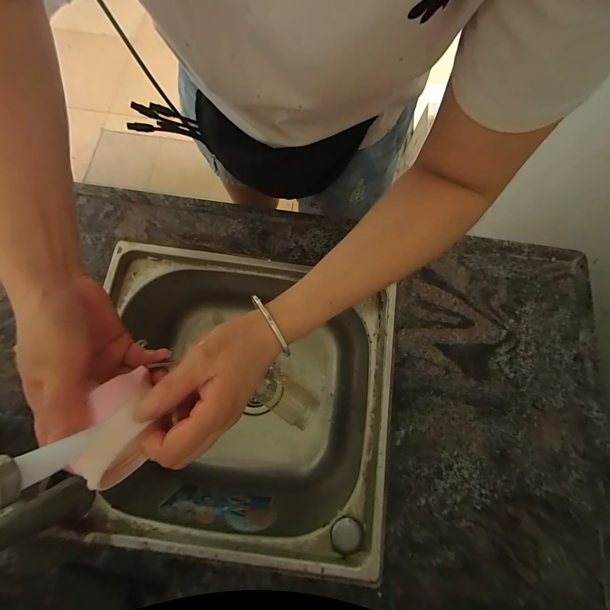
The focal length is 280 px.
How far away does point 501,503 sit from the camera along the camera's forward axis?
34.2 centimetres

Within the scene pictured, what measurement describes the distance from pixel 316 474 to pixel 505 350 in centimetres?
34.9

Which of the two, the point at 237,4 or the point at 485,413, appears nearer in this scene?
the point at 237,4

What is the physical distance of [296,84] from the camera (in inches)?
8.52

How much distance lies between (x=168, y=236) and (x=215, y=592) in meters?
0.448

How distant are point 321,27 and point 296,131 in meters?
0.175

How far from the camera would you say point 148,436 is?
0.616 ft

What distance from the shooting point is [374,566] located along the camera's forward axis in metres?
0.327

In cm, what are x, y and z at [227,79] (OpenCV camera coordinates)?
(-6.3, -18.4, 22.8)

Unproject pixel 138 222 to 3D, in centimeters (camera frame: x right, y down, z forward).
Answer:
(-24.8, -12.4, 41.7)

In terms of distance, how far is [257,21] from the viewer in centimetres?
18.1

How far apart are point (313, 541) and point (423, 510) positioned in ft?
0.456

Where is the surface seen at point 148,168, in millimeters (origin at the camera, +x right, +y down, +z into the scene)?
(-722, -627, 1288)

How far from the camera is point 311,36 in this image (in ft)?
0.583

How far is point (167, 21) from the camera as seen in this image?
18.7 cm

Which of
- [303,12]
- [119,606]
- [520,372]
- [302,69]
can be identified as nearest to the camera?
[303,12]

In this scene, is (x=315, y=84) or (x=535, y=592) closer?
(x=315, y=84)

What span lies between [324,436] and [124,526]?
302 millimetres

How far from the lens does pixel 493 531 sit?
33.3 centimetres

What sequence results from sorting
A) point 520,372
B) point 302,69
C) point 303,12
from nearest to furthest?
point 303,12 < point 302,69 < point 520,372

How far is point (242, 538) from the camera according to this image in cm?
34.3

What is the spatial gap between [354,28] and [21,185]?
0.793 feet
